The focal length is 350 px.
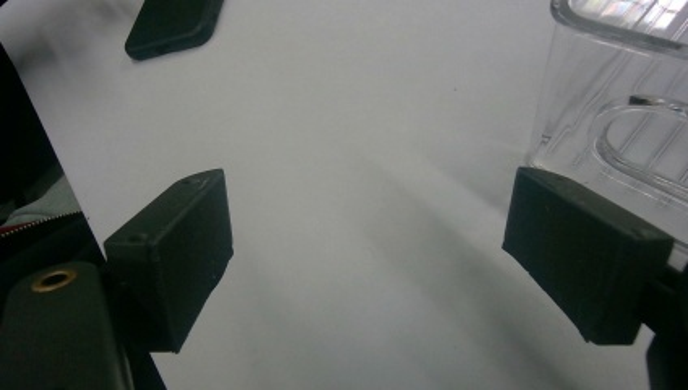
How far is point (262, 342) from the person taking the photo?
0.145 metres

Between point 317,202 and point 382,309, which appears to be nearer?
point 382,309

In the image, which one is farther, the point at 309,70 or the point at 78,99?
the point at 78,99

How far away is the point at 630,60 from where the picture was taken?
0.144m

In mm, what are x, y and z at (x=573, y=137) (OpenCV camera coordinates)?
(91, -23, 138)

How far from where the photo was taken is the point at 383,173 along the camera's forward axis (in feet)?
0.526

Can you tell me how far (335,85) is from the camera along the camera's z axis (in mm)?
194

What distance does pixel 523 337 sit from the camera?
0.380 ft

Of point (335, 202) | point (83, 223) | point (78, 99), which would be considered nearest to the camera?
point (335, 202)

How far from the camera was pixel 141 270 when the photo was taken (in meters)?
0.064

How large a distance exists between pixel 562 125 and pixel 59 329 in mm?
166

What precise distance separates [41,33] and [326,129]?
0.371 m

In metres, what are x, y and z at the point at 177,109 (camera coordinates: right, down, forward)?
(-0.109, -0.056, 0.231)

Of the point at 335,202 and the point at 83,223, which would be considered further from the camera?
the point at 83,223

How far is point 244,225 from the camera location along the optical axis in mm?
174

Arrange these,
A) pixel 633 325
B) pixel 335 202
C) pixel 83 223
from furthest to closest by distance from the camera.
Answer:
pixel 83 223 > pixel 335 202 > pixel 633 325

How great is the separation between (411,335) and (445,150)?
7.8cm

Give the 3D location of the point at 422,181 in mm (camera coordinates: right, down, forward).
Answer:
(34, -6, 152)

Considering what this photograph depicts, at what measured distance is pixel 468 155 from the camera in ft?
0.493

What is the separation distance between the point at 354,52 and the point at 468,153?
9.3 centimetres

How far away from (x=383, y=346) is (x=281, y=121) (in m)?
0.127

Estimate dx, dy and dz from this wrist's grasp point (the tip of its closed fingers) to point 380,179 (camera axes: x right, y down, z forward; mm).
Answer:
(8, -13, 47)

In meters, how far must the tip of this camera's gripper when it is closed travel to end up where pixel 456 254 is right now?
0.044

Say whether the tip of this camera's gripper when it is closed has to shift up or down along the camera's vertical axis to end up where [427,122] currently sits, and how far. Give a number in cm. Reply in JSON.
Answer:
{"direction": "up", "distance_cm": 4.0}

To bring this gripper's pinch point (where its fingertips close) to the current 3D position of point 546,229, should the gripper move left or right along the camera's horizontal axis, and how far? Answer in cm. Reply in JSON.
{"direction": "right", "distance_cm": 4.0}

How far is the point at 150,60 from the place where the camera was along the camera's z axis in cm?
26.8

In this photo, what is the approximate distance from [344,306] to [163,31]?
0.244m
